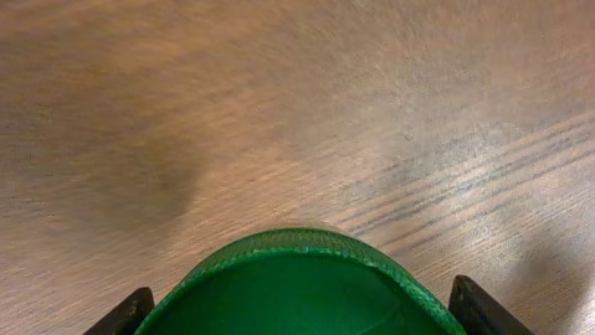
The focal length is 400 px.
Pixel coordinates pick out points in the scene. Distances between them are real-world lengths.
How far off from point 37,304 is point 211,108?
121 mm

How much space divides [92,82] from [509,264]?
0.834 ft

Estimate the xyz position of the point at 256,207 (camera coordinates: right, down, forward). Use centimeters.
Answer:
(-2.1, 2.0, 20.4)

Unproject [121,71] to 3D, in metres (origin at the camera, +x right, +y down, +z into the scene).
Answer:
(-0.078, -0.043, 0.178)

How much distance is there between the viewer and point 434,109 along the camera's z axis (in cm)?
22.1

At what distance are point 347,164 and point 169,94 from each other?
95 millimetres

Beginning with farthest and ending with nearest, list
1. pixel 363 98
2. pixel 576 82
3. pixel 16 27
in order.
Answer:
pixel 576 82
pixel 363 98
pixel 16 27

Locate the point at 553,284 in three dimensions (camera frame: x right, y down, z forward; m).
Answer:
(0.167, 0.077, 0.263)

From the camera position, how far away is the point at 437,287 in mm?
239

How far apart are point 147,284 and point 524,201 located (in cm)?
22.1

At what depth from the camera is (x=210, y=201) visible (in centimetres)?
19.7

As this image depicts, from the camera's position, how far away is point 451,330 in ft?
0.243

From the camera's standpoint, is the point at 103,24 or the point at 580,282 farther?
the point at 580,282

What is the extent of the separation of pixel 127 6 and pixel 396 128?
0.143 m

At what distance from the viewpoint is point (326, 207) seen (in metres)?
0.213

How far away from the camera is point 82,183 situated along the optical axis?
18.1 cm

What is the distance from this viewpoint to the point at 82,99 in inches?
6.92

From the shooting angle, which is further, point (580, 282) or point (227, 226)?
point (580, 282)

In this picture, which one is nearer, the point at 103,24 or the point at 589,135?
the point at 103,24

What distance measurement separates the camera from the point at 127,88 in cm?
18.0

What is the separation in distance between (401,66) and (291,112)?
0.211 feet

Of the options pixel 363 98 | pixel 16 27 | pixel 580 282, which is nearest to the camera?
pixel 16 27

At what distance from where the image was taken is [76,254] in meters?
0.185
